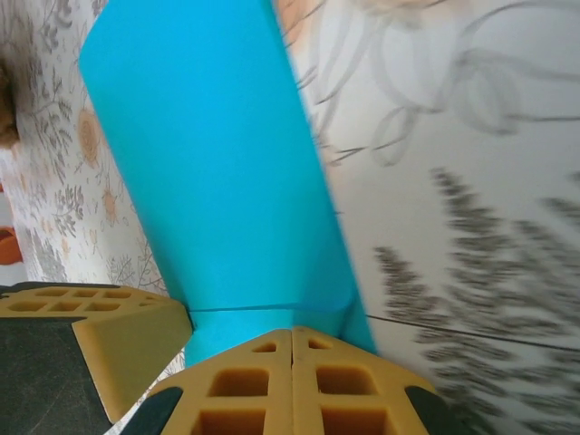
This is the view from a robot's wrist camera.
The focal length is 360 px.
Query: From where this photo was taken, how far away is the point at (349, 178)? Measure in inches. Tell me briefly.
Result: Close to 2.8 inches.
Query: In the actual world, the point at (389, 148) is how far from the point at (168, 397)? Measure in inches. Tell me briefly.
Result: 2.3 inches or so.
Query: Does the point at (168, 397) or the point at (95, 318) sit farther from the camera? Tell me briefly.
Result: The point at (95, 318) is deeper.
